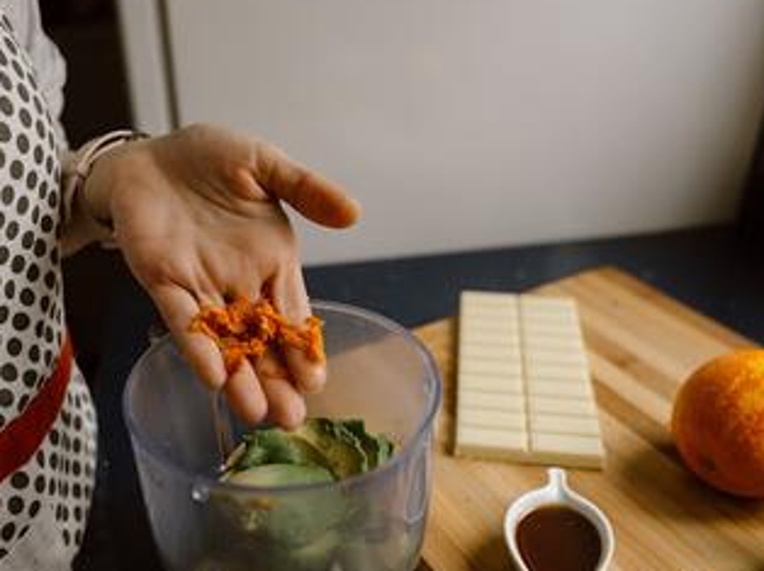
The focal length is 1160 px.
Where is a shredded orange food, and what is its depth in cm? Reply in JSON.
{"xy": [256, 331], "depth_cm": 51.2}
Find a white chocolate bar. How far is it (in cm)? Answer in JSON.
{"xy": [524, 382], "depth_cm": 64.5}
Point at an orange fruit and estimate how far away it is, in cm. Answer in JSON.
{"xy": [755, 423], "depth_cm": 53.8}
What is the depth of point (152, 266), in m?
0.51
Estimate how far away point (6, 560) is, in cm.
47.3
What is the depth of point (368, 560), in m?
0.46
